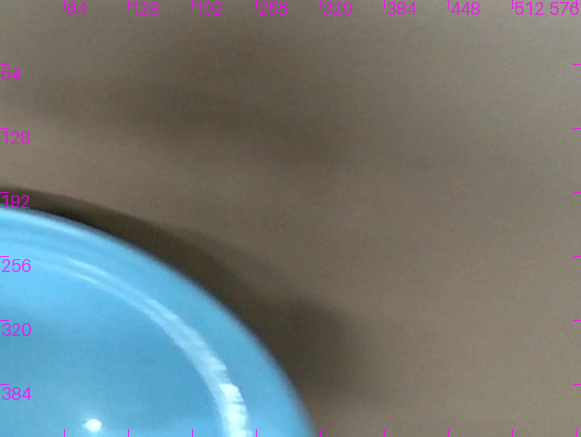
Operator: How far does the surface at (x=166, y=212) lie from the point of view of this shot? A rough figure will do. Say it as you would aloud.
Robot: nineteen centimetres
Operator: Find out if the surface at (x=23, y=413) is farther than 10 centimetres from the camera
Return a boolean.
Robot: true
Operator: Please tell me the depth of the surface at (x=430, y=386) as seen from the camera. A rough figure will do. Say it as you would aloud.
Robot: twenty-two centimetres
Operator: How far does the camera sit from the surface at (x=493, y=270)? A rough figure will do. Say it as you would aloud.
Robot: twenty centimetres
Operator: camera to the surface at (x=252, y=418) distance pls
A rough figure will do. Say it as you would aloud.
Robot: twenty-one centimetres
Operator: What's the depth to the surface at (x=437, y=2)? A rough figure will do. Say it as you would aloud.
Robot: seventeen centimetres
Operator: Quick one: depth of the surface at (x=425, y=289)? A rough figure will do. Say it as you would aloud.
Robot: twenty centimetres
